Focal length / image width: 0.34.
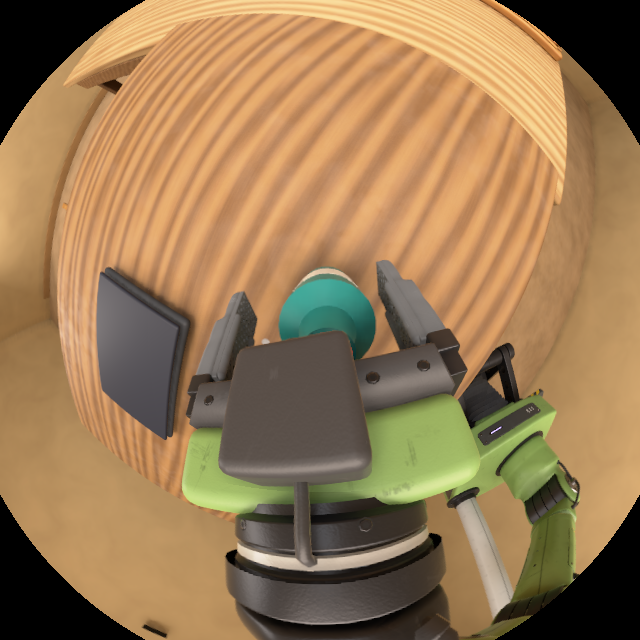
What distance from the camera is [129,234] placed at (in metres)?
0.229

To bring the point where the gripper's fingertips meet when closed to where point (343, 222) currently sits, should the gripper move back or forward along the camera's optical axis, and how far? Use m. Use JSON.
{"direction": "forward", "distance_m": 0.071}

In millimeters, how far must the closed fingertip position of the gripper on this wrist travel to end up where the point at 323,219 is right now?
115

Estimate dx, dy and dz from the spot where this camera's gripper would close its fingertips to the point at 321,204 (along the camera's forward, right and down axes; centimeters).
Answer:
(6.5, 0.7, -10.8)

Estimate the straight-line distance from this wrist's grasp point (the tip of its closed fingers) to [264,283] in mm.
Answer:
113

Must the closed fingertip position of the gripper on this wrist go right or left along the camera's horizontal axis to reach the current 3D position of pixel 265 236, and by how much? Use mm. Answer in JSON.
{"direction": "left", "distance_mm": 57}

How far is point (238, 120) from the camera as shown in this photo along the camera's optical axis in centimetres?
18.5

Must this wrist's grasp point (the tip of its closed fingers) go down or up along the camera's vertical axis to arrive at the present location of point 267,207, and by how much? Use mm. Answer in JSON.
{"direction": "up", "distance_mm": 108}

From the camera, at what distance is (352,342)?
97 mm

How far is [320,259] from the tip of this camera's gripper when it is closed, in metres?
0.097

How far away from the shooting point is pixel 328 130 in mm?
192

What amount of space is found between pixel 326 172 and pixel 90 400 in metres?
0.798

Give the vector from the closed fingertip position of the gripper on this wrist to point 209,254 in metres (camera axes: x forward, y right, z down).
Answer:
(0.084, -0.131, -0.060)

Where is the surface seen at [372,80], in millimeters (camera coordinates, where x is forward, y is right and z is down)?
(160, 70, -320)

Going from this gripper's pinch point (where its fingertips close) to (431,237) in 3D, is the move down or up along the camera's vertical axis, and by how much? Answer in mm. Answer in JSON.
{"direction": "up", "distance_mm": 78}

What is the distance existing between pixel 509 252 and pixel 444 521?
2.356 meters

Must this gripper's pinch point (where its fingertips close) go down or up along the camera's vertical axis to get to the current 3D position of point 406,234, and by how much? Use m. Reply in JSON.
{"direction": "up", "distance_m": 0.079}

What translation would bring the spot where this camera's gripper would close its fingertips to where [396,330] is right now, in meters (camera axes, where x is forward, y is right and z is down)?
(-0.033, 0.050, 0.027)

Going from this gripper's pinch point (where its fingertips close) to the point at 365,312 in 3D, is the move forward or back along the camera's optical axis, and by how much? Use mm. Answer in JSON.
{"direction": "back", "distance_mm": 31}

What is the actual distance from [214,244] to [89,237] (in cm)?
31.0
